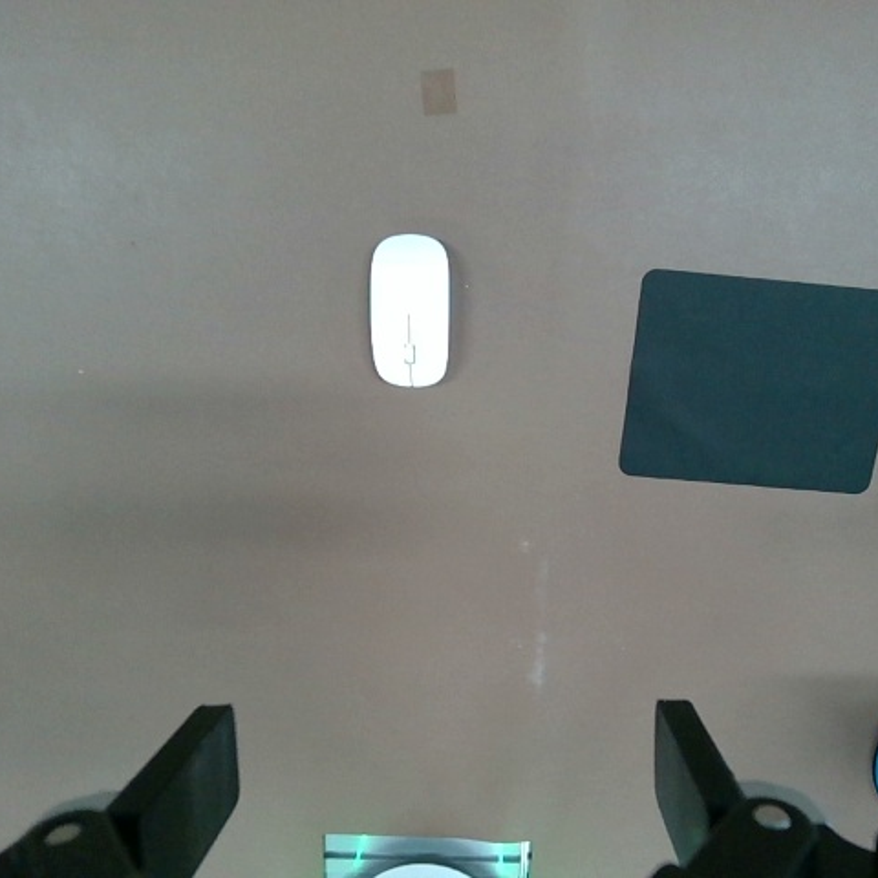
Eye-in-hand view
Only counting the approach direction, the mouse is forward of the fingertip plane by 38 centimetres.
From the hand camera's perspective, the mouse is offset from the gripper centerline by 13 centimetres up.
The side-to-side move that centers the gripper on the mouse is 5 centimetres left.
